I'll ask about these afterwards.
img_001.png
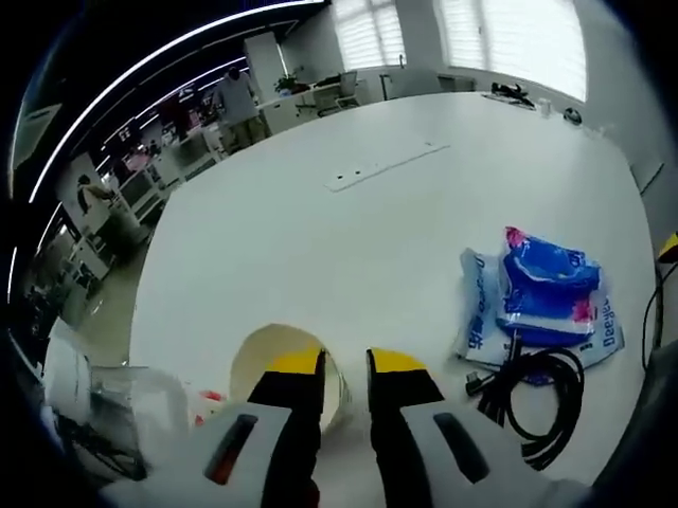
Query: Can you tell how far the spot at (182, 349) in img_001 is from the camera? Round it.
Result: 21 centimeters
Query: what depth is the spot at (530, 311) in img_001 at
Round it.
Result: 14 centimeters
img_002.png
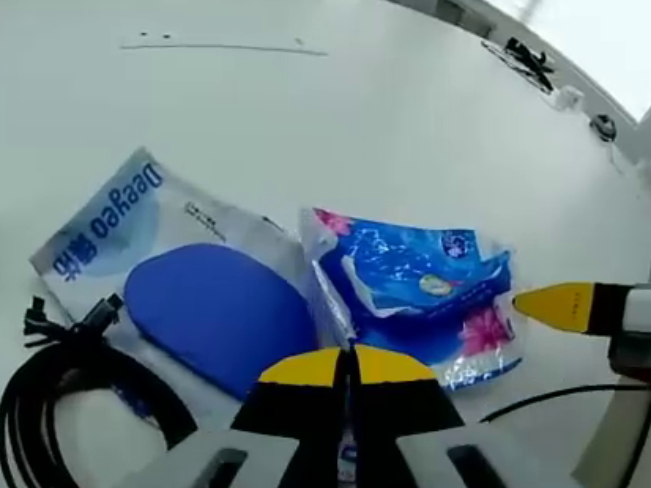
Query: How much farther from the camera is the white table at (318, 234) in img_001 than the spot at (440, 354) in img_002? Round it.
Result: 15 centimeters
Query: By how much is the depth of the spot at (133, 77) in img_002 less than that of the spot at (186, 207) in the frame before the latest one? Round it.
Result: 24 centimeters
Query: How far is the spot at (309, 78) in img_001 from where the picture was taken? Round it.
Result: 414 centimeters
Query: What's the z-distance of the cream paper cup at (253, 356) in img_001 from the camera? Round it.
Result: 12 centimeters
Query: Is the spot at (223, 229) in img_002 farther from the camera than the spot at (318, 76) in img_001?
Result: no
